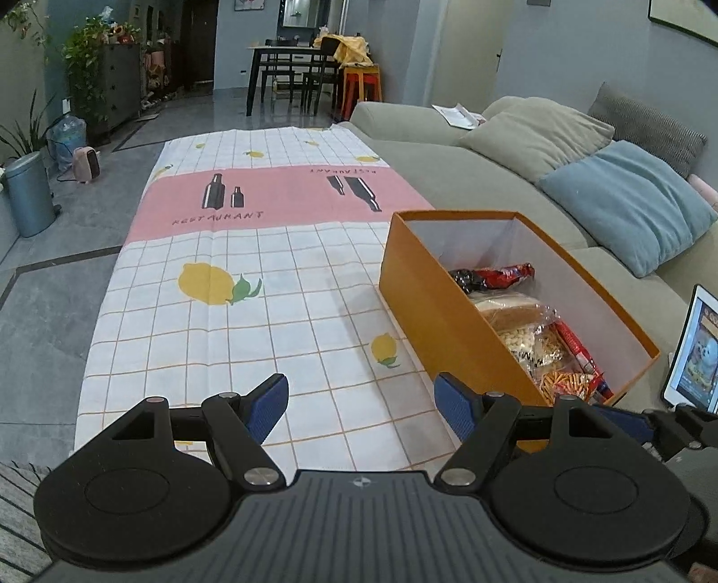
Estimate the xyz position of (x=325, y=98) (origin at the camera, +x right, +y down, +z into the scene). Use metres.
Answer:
(-0.445, -2.526, 3.636)

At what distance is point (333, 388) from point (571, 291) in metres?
0.316

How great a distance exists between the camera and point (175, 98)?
3.655 m

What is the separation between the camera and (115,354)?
302 mm

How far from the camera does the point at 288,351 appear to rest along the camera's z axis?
0.348 m

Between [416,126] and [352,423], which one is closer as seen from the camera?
[352,423]

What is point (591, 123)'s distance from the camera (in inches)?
32.27

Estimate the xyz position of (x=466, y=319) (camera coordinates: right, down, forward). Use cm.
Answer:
(9.0, 1.6, 27.6)

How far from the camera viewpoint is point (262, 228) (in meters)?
0.521

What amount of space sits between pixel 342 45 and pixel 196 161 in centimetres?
264.0

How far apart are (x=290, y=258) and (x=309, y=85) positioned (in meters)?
3.770

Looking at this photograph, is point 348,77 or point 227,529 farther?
point 348,77

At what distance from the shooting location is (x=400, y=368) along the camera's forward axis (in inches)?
13.79

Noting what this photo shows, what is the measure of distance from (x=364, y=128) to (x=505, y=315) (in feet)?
3.504

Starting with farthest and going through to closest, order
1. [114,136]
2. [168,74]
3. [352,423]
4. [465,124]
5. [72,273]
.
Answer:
[168,74], [114,136], [465,124], [72,273], [352,423]

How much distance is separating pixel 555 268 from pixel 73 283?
4.578 feet

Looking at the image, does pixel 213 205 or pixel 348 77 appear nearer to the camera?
pixel 213 205

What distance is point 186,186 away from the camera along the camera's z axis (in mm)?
618

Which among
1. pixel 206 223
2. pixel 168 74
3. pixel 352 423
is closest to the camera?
pixel 352 423

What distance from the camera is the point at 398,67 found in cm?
229.6

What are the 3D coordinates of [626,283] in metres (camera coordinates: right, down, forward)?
(0.561, -0.037, 0.544)

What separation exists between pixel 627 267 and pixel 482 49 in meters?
2.596

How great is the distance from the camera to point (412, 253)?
34.8cm
